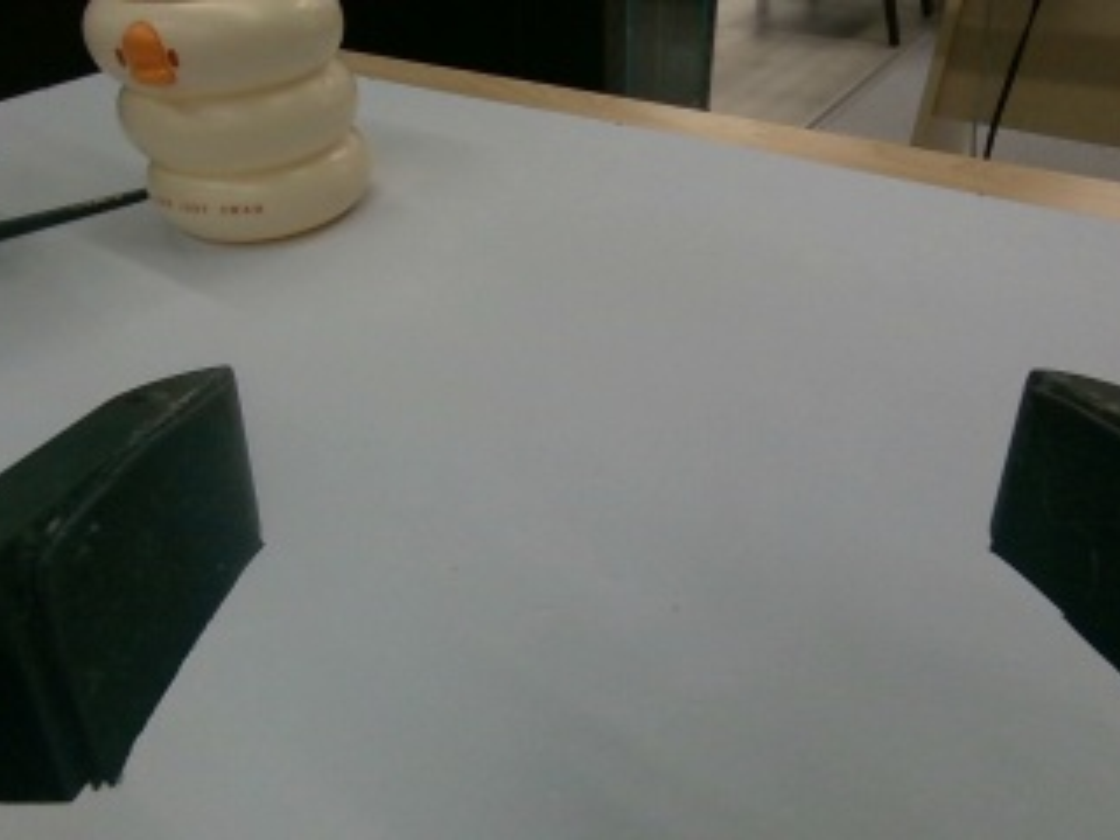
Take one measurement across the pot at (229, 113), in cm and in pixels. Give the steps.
Physical span ≈ 9.6 cm
Edges: (120, 122), (355, 122)
Span in pixels = 355 − 120 = 235 px
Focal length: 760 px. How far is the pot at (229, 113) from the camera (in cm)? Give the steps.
Distance = focal length × physical span ÷ span in pixels = 760 × 9.6 ÷ 235 = 31.0 cm
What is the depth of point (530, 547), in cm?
20.8
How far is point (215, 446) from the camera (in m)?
0.082
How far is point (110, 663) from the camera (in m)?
0.065
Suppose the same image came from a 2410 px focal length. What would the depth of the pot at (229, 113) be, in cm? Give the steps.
Distance = focal length × physical span ÷ span in pixels = 2410 × 9.6 ÷ 235 = 98.5 cm
